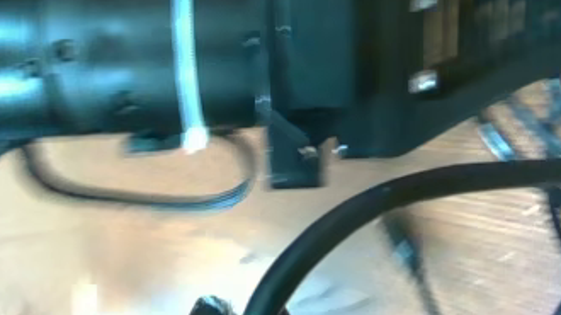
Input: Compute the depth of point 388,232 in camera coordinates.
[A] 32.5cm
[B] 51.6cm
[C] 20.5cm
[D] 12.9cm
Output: [A]
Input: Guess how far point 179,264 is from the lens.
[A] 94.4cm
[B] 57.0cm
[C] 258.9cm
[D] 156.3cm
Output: [B]
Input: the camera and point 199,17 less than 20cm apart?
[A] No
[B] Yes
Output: [B]
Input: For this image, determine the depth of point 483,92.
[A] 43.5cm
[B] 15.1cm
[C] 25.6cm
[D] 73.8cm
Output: [B]
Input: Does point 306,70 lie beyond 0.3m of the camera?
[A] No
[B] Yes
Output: [A]
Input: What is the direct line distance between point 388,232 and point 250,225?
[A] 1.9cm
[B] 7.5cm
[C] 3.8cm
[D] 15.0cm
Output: [D]
